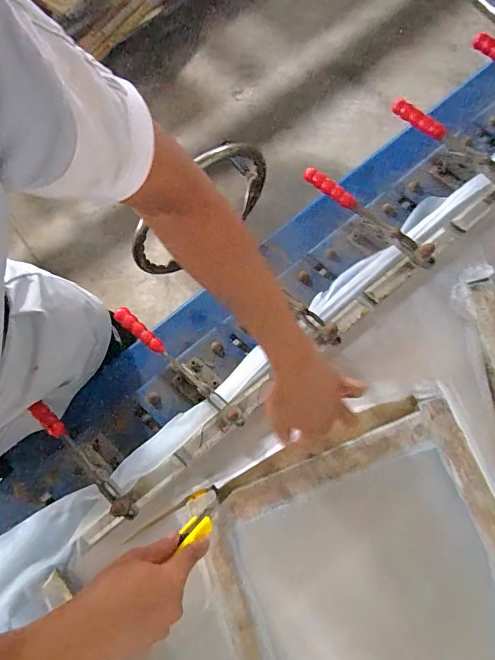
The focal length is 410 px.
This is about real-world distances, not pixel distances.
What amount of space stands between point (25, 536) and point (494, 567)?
590 mm

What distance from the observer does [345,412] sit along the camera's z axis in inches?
19.47

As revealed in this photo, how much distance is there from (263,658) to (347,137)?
1471mm

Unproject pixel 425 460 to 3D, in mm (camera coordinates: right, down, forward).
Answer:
(229, 167, 529)

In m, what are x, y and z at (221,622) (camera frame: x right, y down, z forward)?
(-0.031, 0.352, 0.496)

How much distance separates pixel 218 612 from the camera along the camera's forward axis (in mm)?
498

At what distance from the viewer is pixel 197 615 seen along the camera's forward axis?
0.49 meters

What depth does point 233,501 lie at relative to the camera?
1.714 feet

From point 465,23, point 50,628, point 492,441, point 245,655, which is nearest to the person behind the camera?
point 50,628

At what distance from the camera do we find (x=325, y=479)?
52.6 cm

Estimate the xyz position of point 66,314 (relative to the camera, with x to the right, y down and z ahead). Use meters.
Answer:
(-0.220, -0.019, 0.500)

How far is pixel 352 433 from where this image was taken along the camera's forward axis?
1.763 feet

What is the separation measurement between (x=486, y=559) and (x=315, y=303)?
380mm

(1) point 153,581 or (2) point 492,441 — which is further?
(2) point 492,441

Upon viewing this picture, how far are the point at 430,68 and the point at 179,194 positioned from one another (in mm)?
1614

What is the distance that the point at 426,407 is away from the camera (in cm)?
54.1

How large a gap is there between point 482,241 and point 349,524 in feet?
1.44

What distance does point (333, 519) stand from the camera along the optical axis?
1.722 feet

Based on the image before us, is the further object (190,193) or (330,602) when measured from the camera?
(330,602)

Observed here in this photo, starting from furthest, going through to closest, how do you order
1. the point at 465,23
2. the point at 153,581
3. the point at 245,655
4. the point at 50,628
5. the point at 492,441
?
the point at 465,23 > the point at 492,441 > the point at 245,655 > the point at 153,581 > the point at 50,628

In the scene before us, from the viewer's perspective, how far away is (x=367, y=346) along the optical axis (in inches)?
21.94

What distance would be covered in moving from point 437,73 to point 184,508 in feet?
5.62

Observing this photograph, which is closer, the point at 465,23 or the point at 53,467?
the point at 53,467
